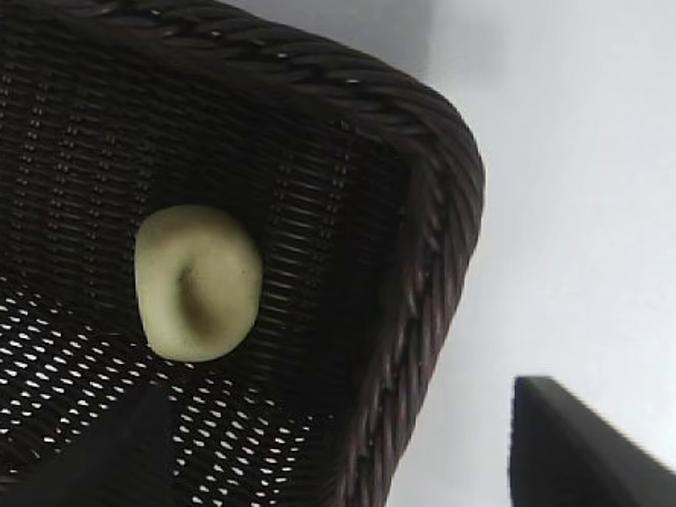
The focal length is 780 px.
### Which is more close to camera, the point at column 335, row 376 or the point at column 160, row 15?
point at column 160, row 15

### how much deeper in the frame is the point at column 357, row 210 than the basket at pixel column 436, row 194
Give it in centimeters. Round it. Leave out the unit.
11

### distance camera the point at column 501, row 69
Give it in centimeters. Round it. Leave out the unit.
30

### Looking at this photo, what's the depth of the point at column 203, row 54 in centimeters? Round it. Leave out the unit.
22

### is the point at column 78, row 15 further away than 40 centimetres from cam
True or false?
false

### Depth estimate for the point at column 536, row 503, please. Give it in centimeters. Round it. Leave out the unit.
11

